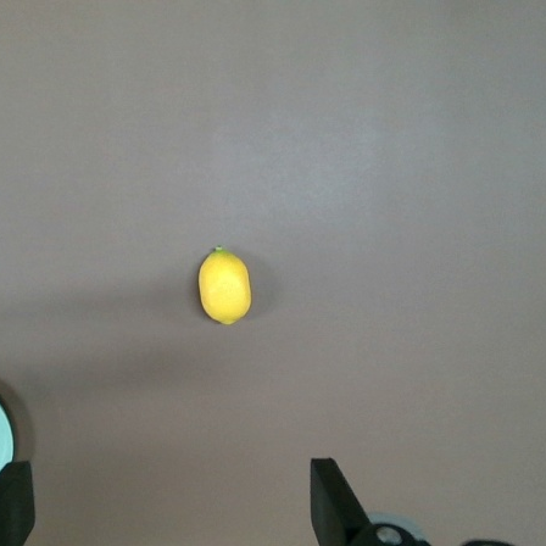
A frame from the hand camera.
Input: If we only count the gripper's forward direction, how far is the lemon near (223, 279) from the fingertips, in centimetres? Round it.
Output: Roughly 38 centimetres ahead of the tips.
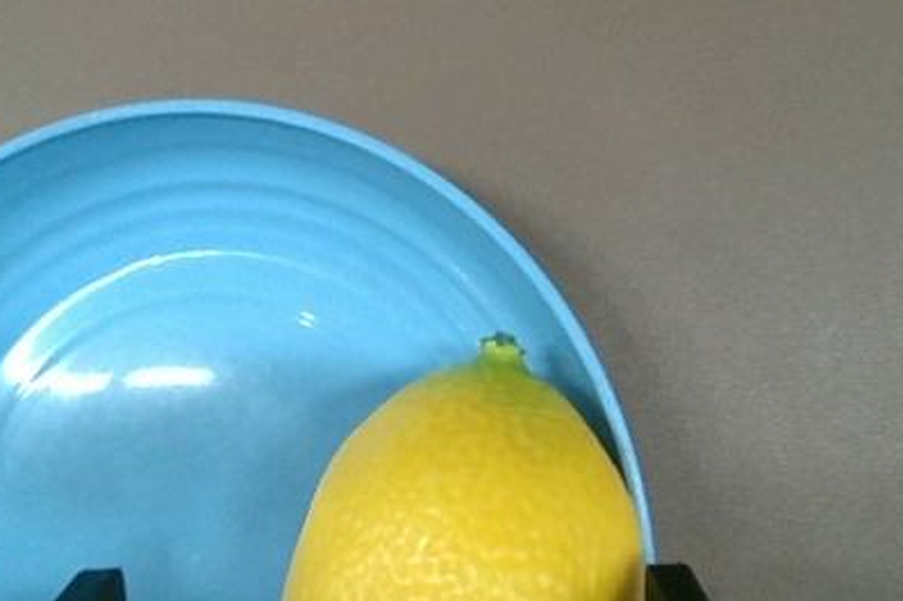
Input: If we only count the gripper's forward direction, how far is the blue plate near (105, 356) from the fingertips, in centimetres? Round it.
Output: Roughly 4 centimetres ahead of the tips.
